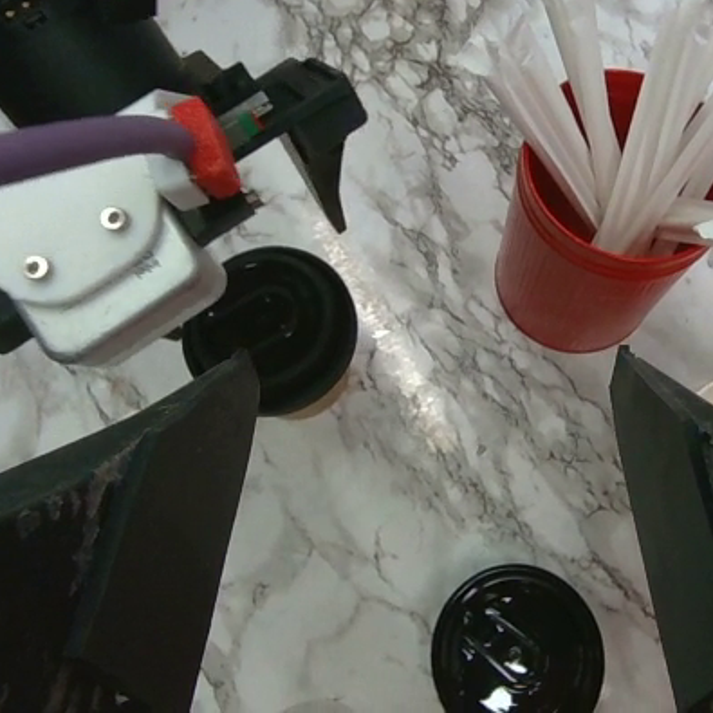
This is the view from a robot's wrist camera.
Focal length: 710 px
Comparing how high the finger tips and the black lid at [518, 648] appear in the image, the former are higher.
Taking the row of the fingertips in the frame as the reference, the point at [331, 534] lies below it.
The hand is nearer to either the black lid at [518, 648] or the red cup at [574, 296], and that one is the red cup.
